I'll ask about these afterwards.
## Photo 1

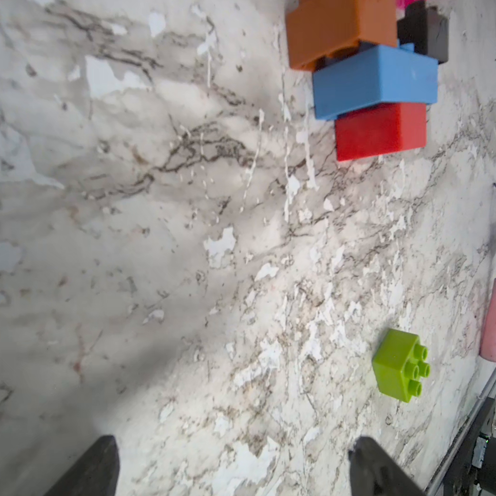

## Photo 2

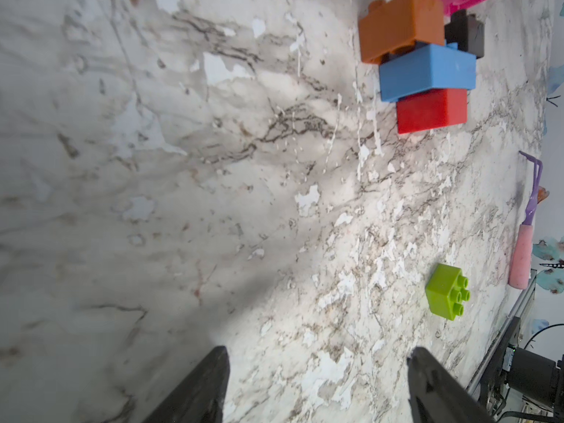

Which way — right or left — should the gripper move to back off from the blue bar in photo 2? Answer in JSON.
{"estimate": "left"}

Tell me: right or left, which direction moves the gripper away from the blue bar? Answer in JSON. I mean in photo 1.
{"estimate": "left"}

